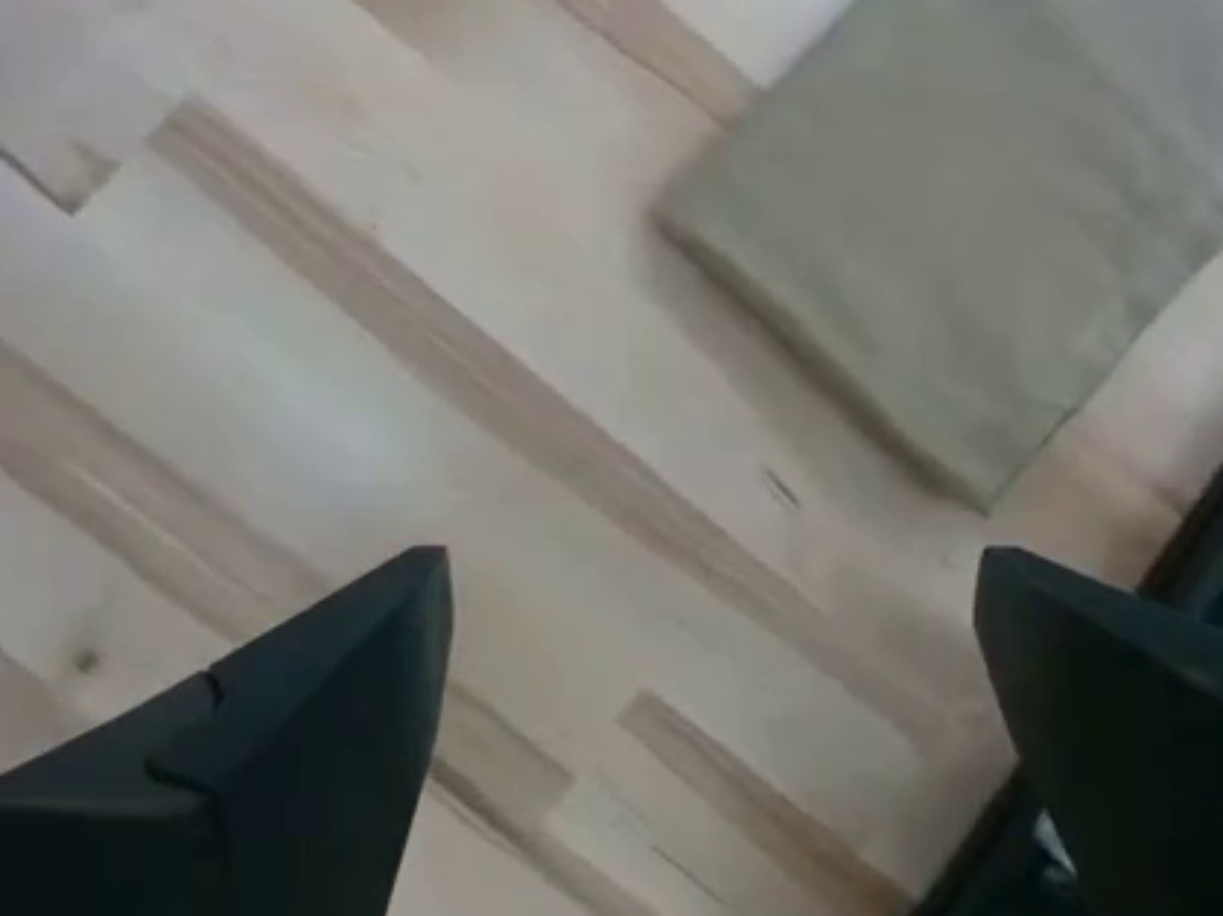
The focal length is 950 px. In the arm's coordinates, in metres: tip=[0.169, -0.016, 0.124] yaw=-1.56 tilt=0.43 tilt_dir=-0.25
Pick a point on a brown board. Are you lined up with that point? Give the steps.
Brown board: at (1066, 153)
Where the gripper would land: (630, 532)
Offset right in the image ~ 0.123 m
Offset up in the image ~ 0.106 m
Image right, in the arm's axes = (cos(yaw), sin(yaw)) = (cos(-1.56), sin(-1.56)) = (0.011, -1.000)
Image up, in the arm's axes = (-sin(yaw), cos(yaw)) = (1.000, 0.011)
Move = offset right * image right + offset up * image up = 0.123 * (0.011, -1.000) + 0.106 * (1.000, 0.011) = (0.107, -0.122) m
New position = tip + move = (0.169, -0.016) + (0.107, -0.122) = (0.276, -0.138) m
Length of the move = sqrt(0.107**2 + (-0.122)**2) = 0.162 m
Lined up (within 0.02 m)? 0.162 >= 0.02, so no
